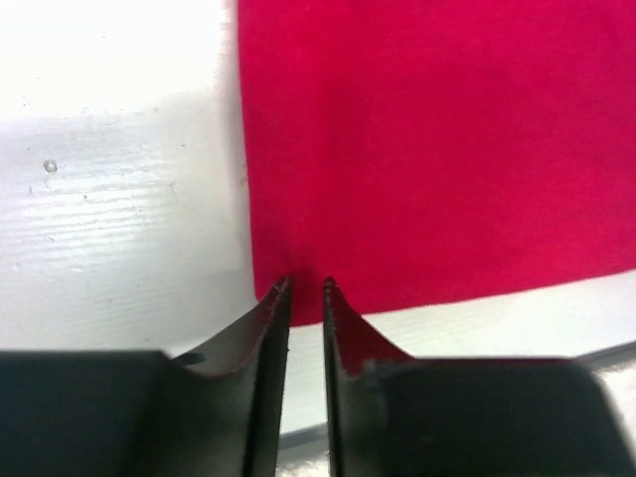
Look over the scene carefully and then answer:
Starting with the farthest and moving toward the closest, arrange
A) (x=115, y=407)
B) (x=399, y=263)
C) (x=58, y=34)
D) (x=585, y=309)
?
(x=585, y=309) → (x=399, y=263) → (x=58, y=34) → (x=115, y=407)

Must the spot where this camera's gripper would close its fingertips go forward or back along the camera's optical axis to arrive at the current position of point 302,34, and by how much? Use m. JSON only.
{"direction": "back", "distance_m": 0.019}

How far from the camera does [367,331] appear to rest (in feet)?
0.310

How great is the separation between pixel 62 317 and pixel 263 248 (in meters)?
0.082

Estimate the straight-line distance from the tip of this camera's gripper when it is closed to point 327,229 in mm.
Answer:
32

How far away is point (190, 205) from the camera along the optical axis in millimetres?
146

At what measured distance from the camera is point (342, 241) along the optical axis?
0.160m

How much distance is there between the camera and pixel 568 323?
8.72 inches

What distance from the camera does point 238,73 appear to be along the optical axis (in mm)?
134

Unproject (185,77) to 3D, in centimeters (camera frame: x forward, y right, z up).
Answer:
(13.1, -4.7, 5.6)

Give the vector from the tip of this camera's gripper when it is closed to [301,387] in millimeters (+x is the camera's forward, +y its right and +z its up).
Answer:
(42, -3, -47)

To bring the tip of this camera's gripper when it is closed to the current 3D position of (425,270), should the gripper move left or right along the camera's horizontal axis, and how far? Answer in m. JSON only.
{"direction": "right", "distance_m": 0.054}

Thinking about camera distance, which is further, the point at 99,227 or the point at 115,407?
the point at 99,227

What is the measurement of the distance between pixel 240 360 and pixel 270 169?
8.4 centimetres

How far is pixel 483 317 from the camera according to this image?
0.204m

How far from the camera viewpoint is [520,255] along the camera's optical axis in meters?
0.185

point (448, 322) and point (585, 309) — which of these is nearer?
point (448, 322)

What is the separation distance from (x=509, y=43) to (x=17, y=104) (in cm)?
17.3

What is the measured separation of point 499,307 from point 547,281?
27mm

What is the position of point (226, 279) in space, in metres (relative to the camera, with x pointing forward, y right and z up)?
(0.160, -0.041, -0.016)

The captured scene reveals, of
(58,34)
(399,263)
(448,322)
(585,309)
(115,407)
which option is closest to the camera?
(115,407)

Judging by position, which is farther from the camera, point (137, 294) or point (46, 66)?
point (137, 294)

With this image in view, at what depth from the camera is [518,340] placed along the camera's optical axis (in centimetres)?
21.6

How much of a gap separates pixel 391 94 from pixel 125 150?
97 millimetres

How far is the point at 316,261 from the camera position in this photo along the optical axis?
16.1 cm

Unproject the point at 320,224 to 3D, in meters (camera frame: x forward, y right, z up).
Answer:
(0.155, -0.002, 0.007)

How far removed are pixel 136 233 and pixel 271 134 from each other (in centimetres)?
6.3
